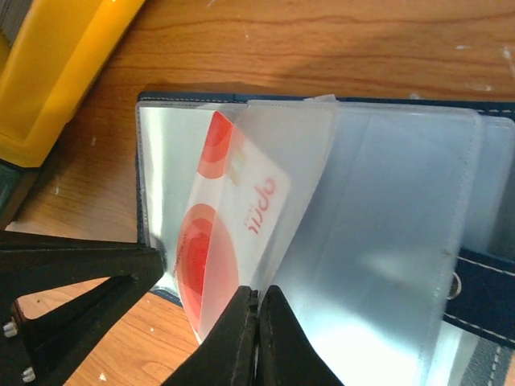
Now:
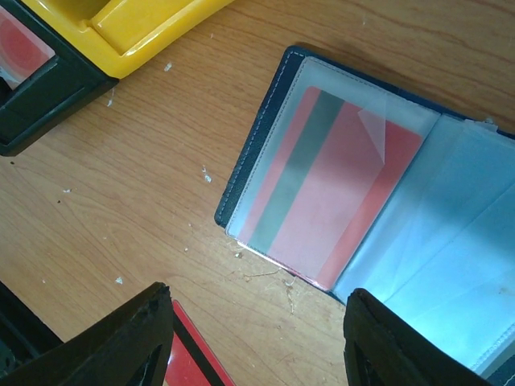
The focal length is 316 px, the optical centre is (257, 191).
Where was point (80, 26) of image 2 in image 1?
out of view
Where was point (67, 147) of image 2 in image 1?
hidden
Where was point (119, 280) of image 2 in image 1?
[102, 376]
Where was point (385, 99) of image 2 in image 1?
[279, 109]
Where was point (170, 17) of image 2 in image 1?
[50, 92]
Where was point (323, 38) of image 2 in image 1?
[213, 65]
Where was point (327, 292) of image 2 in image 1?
hidden
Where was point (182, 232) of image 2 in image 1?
[143, 311]
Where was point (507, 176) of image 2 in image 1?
[451, 160]
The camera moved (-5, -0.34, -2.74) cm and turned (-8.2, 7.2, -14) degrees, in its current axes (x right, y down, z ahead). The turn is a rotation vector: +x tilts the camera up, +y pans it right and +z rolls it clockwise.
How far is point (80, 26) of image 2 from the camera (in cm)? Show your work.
Match in image 1: out of view, so can't triangulate
Depth by eye: about 14.5 cm
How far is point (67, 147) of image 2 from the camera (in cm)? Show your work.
Match in image 1: hidden, so can't triangulate
Depth by eye: about 23.8 cm
